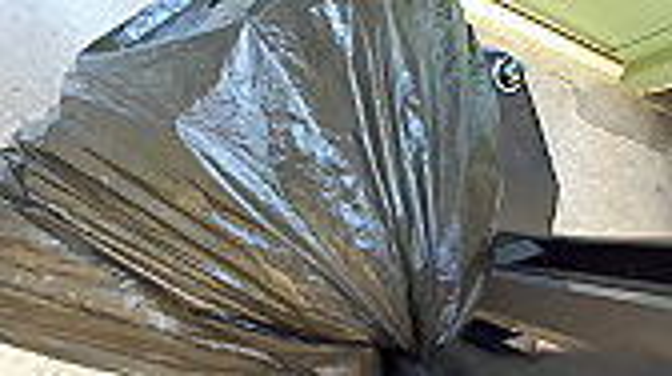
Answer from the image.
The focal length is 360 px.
Prompt: What's the camera depth reading for pixel (626, 194) in millimeters?
Response: About 1037 mm.

Prompt: How far does pixel (298, 358) lie from the point of view of this shot in millimeters?
Response: 126 mm.

Prompt: Could you estimate how far pixel (34, 94) is from the camera in millimeters?
Response: About 594 mm.

Prompt: How far back from the lens is pixel (374, 246) in millimeters?
Response: Approximately 122 mm.

Prompt: distance from camera to pixel (350, 126) in millimeters?
Response: 134 mm or so.

